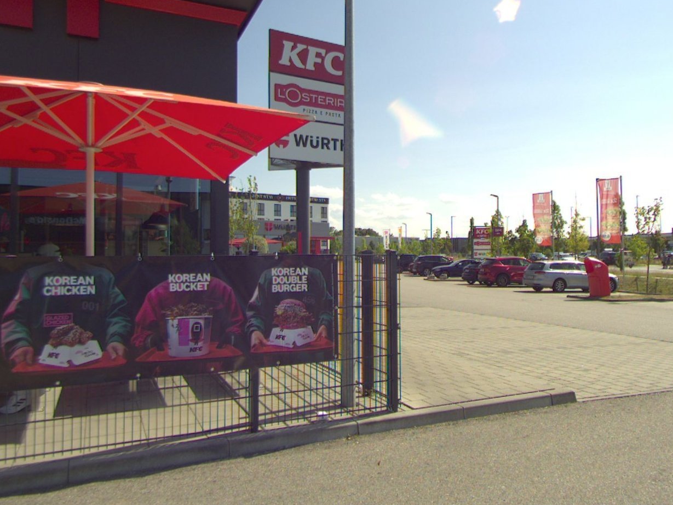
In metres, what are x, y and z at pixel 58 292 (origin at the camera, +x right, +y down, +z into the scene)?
(-1.77, 0.25, 3.48)

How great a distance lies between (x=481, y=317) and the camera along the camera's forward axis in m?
11.8

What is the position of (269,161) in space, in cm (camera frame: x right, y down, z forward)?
(-630, -819, 5031)

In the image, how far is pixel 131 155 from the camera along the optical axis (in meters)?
7.81

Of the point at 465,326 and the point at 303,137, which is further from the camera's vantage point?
the point at 303,137

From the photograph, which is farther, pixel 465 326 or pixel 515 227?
pixel 515 227

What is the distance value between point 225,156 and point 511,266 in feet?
82.0

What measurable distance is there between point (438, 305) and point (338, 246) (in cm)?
1089

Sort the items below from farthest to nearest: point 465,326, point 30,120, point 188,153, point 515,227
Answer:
point 515,227
point 465,326
point 188,153
point 30,120

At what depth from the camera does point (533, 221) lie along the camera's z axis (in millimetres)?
41614

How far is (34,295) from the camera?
343 cm

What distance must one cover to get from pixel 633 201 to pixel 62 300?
107ft

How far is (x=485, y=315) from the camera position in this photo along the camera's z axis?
491 inches

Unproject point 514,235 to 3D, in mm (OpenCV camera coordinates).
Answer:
(14267, -1314, 42994)

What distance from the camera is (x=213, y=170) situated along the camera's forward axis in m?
8.53

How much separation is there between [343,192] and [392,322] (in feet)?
21.2

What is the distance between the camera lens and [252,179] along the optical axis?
29.6 meters

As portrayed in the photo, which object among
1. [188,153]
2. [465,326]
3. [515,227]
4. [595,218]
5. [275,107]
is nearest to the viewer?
[275,107]

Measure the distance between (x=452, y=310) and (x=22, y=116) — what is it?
1027 cm

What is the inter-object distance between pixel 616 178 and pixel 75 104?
3422cm

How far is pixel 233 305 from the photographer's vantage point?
399 cm

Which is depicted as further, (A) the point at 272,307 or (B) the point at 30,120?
(B) the point at 30,120

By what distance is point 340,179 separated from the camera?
4.66 m
